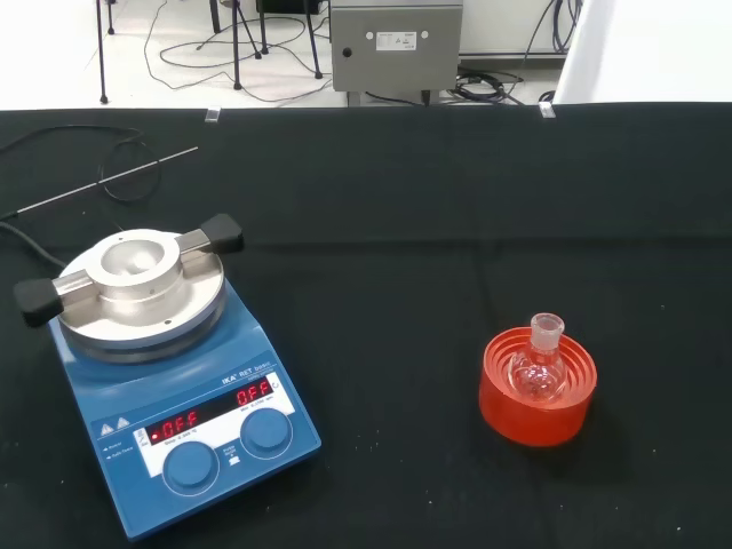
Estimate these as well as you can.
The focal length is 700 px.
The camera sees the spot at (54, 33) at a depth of 303.5 cm.
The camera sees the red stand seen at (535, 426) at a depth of 58.0 cm.
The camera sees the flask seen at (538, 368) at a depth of 59.1 cm.
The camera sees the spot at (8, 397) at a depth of 63.2 cm.
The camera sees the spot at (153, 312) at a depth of 58.2 cm.
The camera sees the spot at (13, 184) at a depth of 88.9 cm.
